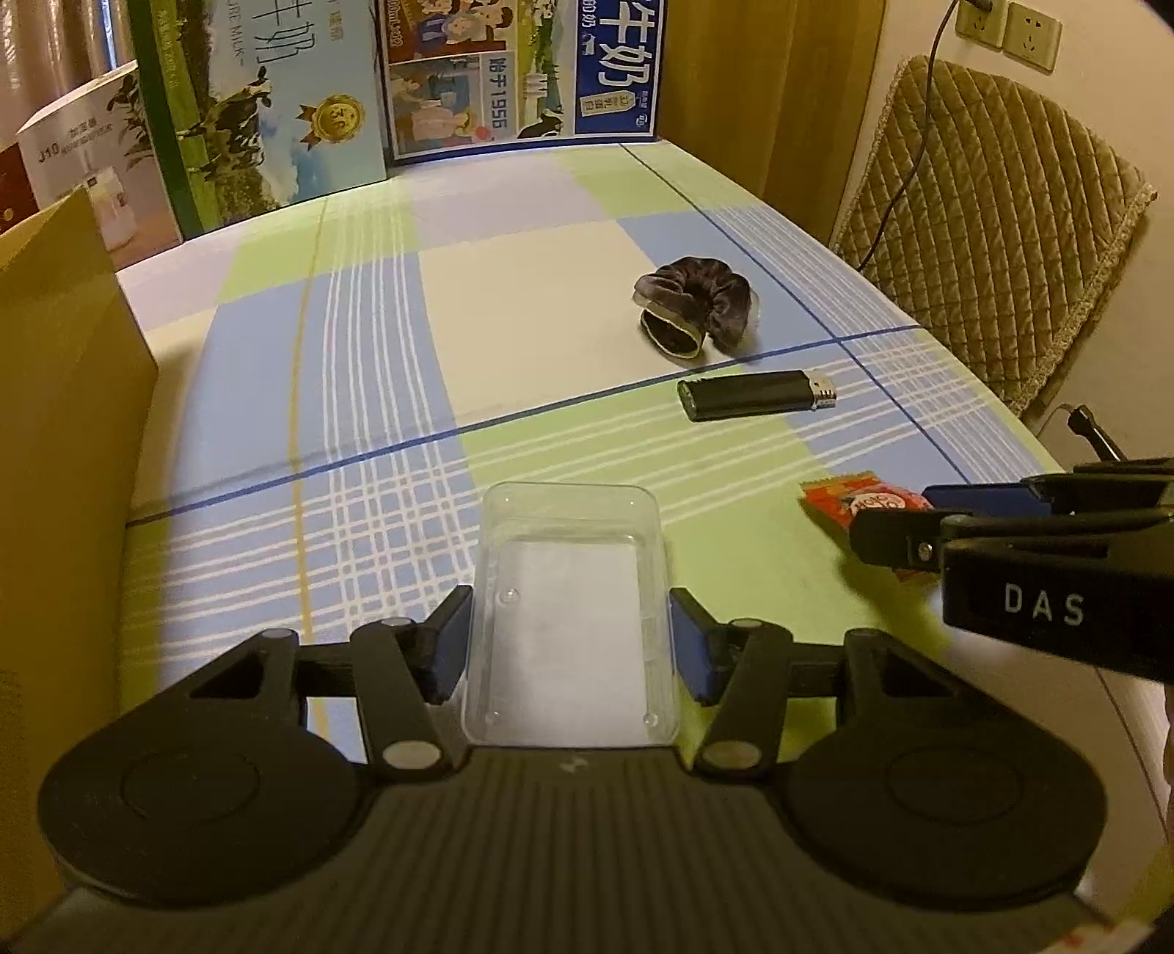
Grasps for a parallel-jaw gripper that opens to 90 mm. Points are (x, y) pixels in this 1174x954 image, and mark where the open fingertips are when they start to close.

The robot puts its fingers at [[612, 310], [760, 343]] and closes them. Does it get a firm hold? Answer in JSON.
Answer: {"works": true}

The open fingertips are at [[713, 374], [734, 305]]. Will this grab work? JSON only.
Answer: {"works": true}

